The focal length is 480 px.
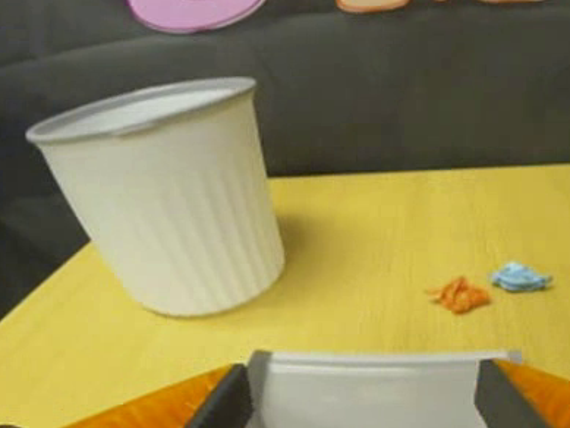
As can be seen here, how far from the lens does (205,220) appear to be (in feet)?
1.262

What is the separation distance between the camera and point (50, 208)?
34.28 inches

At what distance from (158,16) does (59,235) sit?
555mm

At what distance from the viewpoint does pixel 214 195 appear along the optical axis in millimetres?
379

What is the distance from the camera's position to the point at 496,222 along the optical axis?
53.5 centimetres

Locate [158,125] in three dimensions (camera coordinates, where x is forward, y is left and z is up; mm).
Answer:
(325, 92, 71)

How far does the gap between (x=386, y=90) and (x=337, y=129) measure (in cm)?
10.0

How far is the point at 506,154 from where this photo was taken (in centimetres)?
67.1

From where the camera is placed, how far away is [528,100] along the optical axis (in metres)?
0.613

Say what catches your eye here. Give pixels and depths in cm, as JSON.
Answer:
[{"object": "dustpan", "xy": [369, 409], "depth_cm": 29.0}]

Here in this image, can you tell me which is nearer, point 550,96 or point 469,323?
point 469,323

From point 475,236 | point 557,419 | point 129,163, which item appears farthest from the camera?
point 475,236

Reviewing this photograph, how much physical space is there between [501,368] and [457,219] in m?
0.464

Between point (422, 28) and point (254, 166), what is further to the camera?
point (422, 28)

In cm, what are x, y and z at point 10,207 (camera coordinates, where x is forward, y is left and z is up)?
(88.8, 59.4, 0.8)

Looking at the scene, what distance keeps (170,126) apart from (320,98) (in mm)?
378

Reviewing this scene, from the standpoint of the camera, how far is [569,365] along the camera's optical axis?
299 millimetres

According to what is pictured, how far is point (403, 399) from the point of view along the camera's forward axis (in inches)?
11.56
